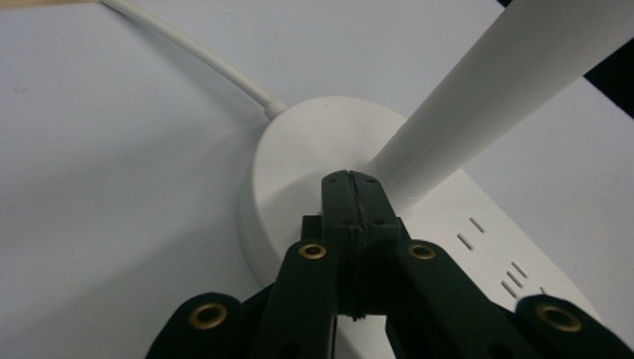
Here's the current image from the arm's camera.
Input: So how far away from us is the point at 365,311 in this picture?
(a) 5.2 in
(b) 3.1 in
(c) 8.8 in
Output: (b)
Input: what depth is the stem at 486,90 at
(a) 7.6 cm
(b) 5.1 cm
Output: (a)
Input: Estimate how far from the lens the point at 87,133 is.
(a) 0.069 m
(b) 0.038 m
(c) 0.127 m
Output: (c)
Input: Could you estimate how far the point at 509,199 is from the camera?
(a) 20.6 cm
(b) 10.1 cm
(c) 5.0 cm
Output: (a)
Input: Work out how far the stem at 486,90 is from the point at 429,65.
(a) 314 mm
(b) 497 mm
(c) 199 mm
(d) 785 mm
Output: (c)
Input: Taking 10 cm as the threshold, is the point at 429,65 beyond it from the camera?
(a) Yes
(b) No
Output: (a)
